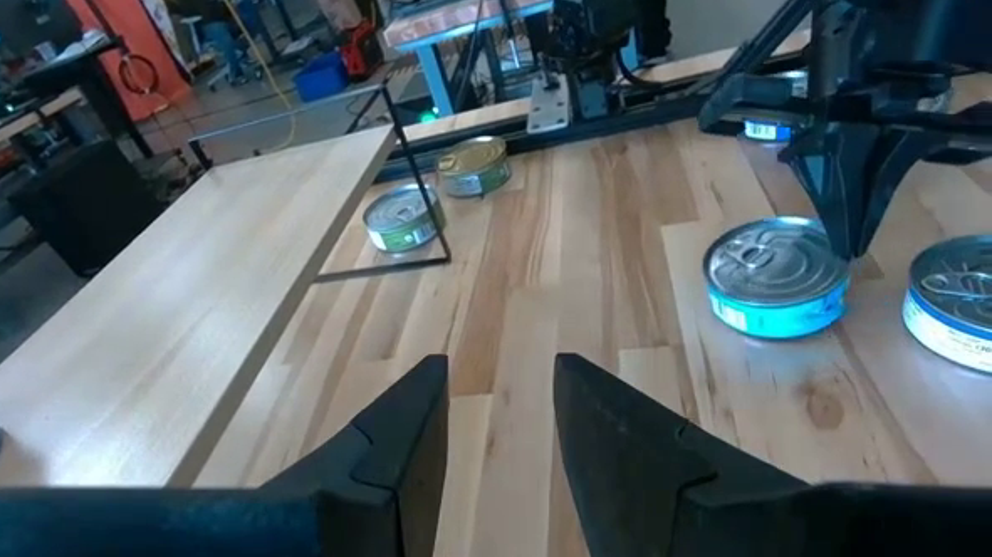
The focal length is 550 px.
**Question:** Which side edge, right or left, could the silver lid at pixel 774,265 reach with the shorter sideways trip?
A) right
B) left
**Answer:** A) right

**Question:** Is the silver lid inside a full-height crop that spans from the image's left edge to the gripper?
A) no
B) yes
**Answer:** A) no

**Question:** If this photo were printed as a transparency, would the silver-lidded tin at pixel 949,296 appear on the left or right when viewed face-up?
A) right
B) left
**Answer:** A) right

